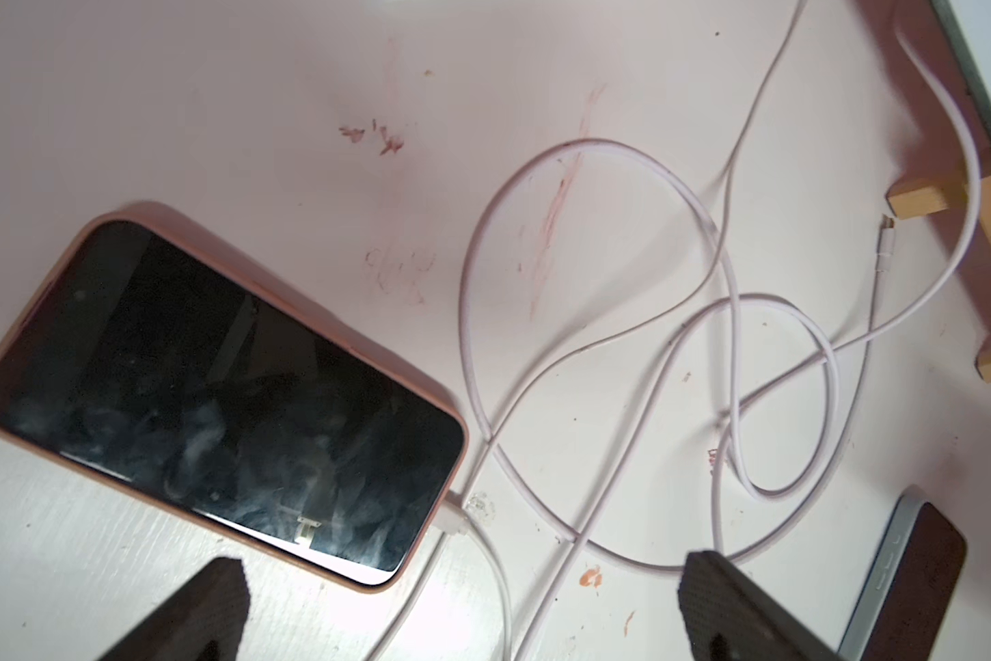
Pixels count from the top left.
Is the pointing axis of your fingers within 4.5 centimeters of the phone near (210, 390)? Return a boolean. False
Is the pointing axis of your fingers within 5 centimeters of the white plug near (456, 520)? Return a boolean. False
By how much should the gripper move forward to bring its tips level with the white plug near (456, 520)? (Unit: centimetres) 7.2
how far ahead of the gripper tips is the phone near (210, 390) along its axis
(Unit: centimetres) 6.9
